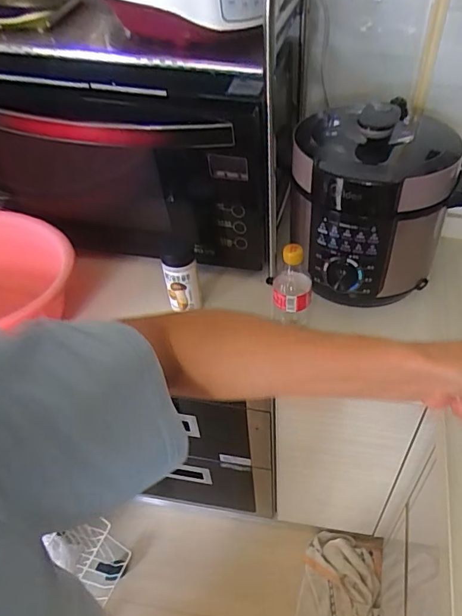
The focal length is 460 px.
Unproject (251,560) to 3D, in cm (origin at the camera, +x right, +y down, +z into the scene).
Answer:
(6.2, 74.9, 121.7)

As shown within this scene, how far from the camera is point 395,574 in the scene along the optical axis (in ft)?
3.605

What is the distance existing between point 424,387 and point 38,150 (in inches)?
27.60

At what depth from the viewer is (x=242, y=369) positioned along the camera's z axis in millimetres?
353

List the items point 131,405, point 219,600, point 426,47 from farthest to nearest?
1. point 219,600
2. point 426,47
3. point 131,405

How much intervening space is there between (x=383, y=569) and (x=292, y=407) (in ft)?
2.276

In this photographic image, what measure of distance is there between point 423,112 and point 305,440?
64.3cm

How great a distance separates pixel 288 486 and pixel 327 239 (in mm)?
654

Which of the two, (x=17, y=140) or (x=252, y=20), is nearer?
(x=252, y=20)

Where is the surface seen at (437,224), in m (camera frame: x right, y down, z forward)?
(0.346, -0.127, 0.747)

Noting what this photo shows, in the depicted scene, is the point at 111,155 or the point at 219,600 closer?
the point at 111,155

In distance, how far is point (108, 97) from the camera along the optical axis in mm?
774

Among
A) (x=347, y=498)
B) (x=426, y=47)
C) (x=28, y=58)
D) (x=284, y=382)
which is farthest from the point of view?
(x=347, y=498)

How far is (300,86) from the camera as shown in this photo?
1.049 meters

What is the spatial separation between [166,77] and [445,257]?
60.9 centimetres

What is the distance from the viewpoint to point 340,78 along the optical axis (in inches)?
42.67

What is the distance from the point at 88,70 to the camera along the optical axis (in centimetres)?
75.9

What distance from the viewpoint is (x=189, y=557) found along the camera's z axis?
123.9cm

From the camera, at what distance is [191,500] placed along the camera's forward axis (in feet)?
3.998

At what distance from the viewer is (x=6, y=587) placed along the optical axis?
0.188 metres

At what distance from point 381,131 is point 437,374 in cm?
48.8

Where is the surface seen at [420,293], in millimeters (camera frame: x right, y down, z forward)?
(425, -21, 979)

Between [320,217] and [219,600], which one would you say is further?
[219,600]
